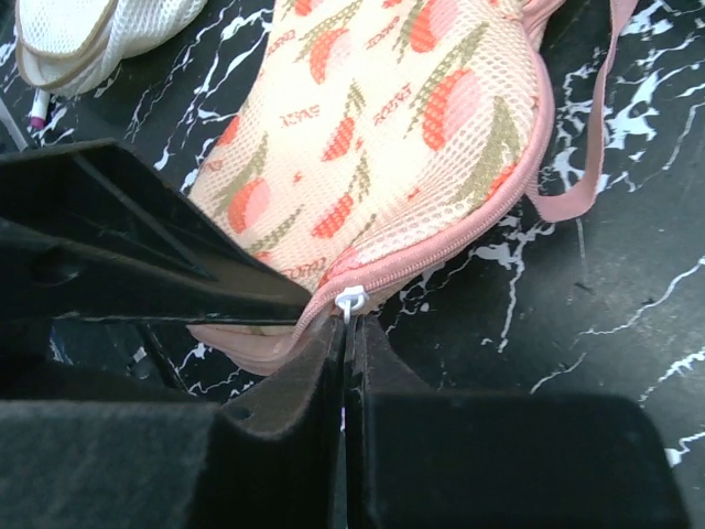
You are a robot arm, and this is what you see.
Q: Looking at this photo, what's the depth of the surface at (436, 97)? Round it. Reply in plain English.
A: The surface at (436, 97) has a depth from the camera of 7 in.
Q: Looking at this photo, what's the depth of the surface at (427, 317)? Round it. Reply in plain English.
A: The surface at (427, 317) has a depth from the camera of 10 in.
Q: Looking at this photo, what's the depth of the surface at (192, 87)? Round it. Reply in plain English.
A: The surface at (192, 87) has a depth from the camera of 14 in.
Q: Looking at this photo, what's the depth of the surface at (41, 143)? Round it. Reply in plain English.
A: The surface at (41, 143) has a depth from the camera of 16 in.
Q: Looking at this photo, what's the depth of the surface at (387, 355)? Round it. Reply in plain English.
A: The surface at (387, 355) has a depth from the camera of 4 in.
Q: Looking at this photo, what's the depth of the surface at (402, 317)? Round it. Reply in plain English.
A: The surface at (402, 317) has a depth from the camera of 10 in.
